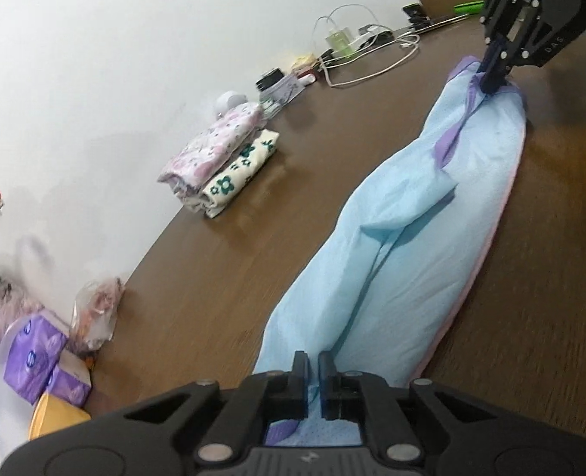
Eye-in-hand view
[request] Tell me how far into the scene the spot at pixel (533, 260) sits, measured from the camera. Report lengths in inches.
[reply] 5.4 in
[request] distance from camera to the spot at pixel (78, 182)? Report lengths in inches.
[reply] 22.8 in
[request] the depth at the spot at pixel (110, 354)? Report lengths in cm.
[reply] 42.9 cm
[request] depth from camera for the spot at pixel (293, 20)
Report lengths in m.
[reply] 0.890 m
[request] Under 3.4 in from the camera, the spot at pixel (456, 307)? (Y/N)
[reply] N
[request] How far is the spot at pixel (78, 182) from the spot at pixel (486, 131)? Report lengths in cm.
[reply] 72.3 cm
